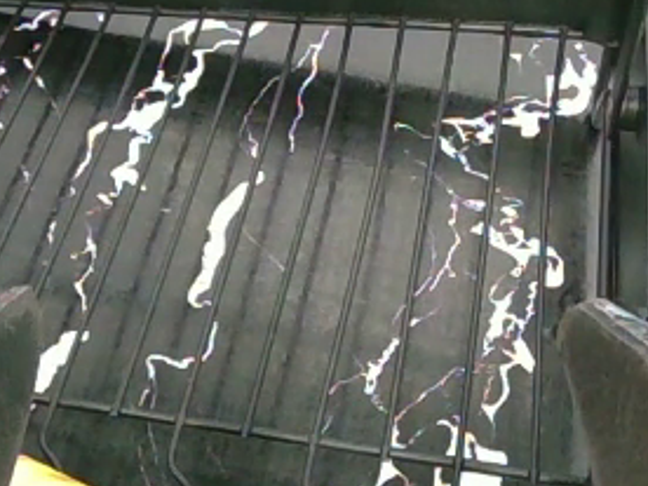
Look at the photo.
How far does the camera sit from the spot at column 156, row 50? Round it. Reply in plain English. Looking through the camera, the spot at column 156, row 50 is about 33 cm away.
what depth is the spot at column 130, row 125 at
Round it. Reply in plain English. The distance from the camera to the spot at column 130, row 125 is 31 cm.
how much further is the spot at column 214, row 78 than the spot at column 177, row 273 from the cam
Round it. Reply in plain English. The front-to-back separation from the spot at column 177, row 273 back to the spot at column 214, row 78 is 4 cm.
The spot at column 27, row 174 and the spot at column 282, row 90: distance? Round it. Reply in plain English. The distance of the spot at column 27, row 174 from the spot at column 282, row 90 is about 9 cm.
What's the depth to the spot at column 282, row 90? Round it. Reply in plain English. The z-distance from the camera to the spot at column 282, row 90 is 32 cm.
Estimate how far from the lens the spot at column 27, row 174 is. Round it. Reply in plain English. The range from the camera to the spot at column 27, row 174 is 30 cm.
